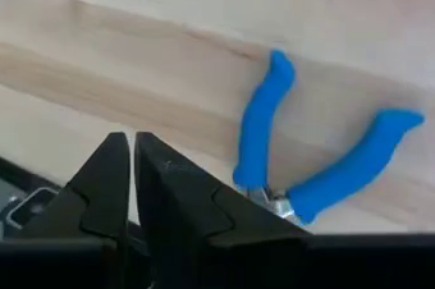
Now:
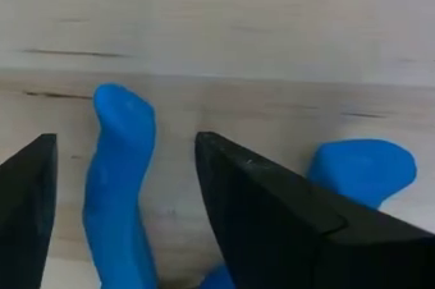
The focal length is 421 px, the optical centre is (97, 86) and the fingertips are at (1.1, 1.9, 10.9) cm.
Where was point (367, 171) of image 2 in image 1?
[399, 119]
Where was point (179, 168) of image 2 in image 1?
[303, 112]
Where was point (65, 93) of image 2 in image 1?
[252, 55]
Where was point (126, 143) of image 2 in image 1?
[279, 81]
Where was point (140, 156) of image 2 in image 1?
[283, 89]
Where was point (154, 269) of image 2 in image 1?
[266, 169]
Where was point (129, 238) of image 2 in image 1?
[262, 142]
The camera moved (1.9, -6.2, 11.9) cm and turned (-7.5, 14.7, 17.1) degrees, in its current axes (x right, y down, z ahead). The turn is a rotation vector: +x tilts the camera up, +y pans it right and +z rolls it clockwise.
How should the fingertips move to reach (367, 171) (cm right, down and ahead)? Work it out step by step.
In image 1: (399, 119)
Lens distortion: small
Without the rotation = (399, 119) rotated by (7.5, -14.7, -17.1) degrees = (251, -1)
Disparity in y = -1 − 171 = -172 px
Pixels from centre = -1 − 86 = -87 px
Depth = (focal length × move down − pixels from centre × move ahead) / disparity = (421 × (-6.2) − (-87) × 11.9) / (-172) = (-2610.2 − (-1035.3)) / (-172) = -1574.9 / (-172) = 9.2 cm
Right of the camera = (x − centre x) × depth / focal length = (367 − 97) × 9.2 / 421 = 5.9 cm
Down from the camera = (y − centre y) × depth / focal length = (171 − 86) × 9.2 / 421 = 1.9 cm
Offset = (right, down, depth) − fingertips = (5.9, 1.9, 9.2) − (1.1, 1.9, 10.9) = (4.8, 0.0, -1.7) cm
Would the fingertips close on that exact spot? maybe
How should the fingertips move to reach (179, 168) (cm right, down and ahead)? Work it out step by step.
In image 1: (303, 112)
Lens distortion: small
Without the rotation = (303, 112) rotated by (7.5, -14.7, -17.1) degrees = (175, 16)
Disparity in y = 16 − 168 = -152 px
Pixels from centre = 16 − 86 = -70 px
Depth = (focal length × move down − pixels from centre × move ahead) / disparity = (421 × (-6.2) − (-70) × 11.9) / (-152) = (-2610.2 − (-833)) / (-152) = -1777.2 / (-152) = 11.7 cm
Right of the camera = (x − centre x) × depth / focal length = (179 − 97) × 11.7 / 421 = 2.3 cm
Down from the camera = (y − centre y) × depth / focal length = (168 − 86) × 11.7 / 421 = 2.3 cm
Offset = (right, down, depth) − fingertips = (2.3, 2.3, 11.7) − (1.1, 1.9, 10.9) = (1.2, 0.4, 0.8) cm
Would the fingertips close on that exact spot? maybe
